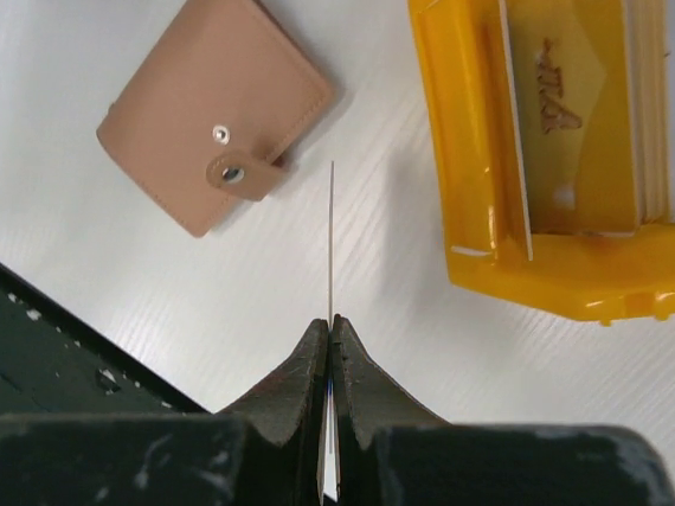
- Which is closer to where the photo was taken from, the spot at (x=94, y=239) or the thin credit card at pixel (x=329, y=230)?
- The thin credit card at pixel (x=329, y=230).
